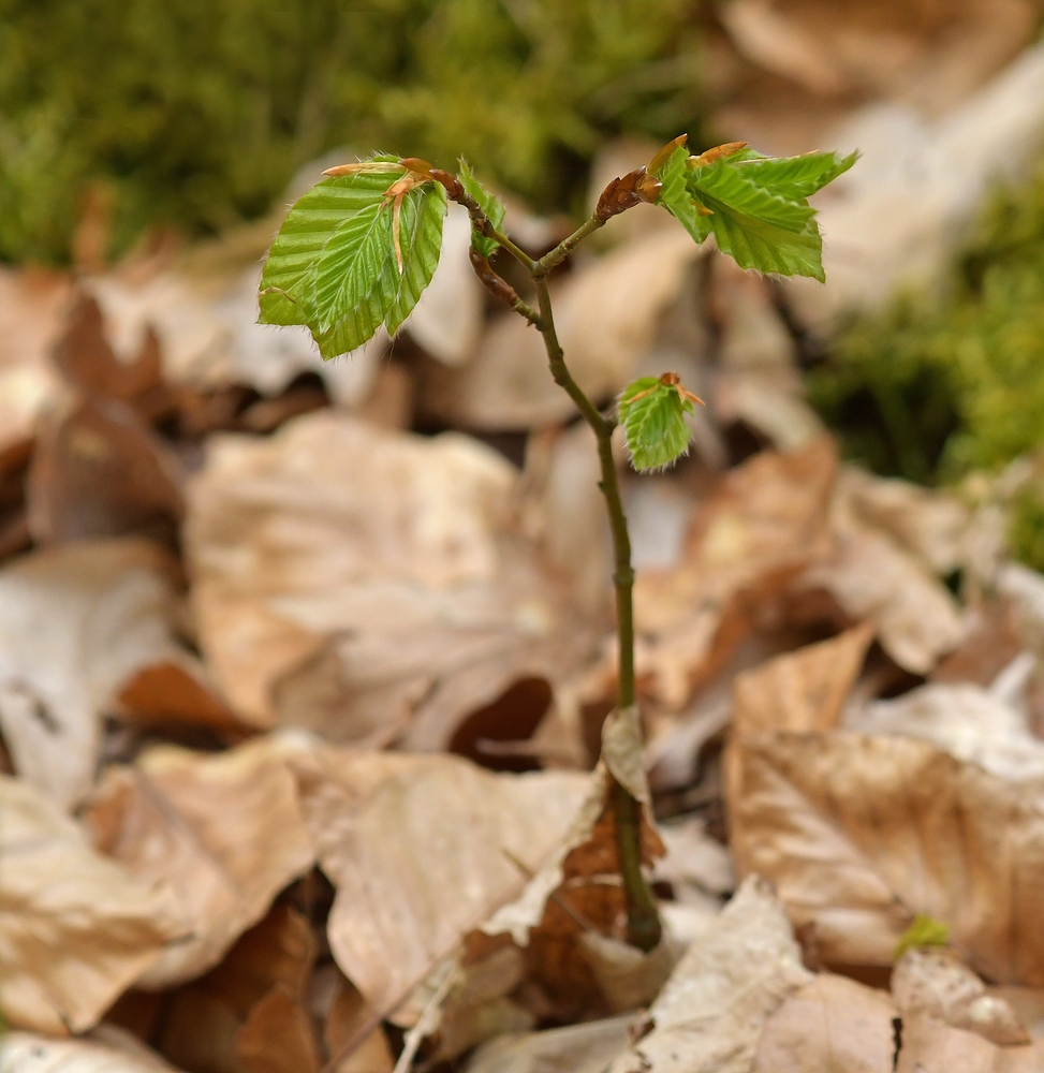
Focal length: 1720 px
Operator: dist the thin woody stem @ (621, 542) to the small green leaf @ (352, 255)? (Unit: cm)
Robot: 8.2 cm
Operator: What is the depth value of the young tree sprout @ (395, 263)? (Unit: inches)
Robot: 10.1 in
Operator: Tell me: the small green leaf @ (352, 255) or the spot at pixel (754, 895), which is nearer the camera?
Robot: The small green leaf @ (352, 255)
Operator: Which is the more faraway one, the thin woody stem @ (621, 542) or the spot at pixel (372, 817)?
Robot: The spot at pixel (372, 817)
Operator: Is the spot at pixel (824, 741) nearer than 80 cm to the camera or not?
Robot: Yes
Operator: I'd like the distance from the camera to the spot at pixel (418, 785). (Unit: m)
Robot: 0.380 m
